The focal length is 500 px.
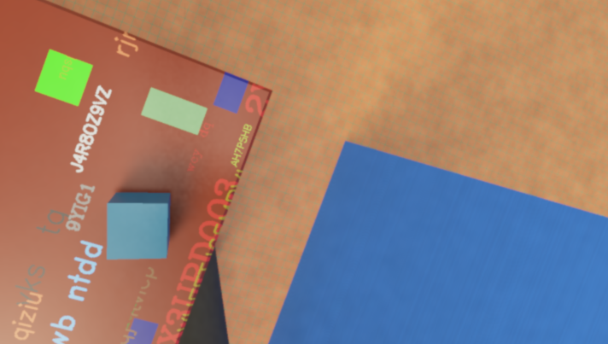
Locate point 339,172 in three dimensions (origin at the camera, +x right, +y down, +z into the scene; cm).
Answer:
(8.6, 0.2, 120.1)

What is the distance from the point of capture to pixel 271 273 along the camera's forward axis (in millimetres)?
1253

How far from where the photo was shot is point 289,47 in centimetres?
117.9

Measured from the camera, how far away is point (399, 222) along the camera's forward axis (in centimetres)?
82.9

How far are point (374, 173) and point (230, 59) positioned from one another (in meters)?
0.439

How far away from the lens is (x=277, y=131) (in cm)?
120.3

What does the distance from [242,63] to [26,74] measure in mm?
914

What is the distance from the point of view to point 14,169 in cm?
27.6

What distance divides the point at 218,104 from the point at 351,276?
69.9cm

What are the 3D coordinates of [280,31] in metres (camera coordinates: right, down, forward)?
(-0.055, -0.333, 1.169)

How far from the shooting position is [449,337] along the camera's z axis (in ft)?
1.995

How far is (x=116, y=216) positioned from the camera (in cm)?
26.2

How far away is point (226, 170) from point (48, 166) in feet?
0.320

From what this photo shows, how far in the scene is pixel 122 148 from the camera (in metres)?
0.286
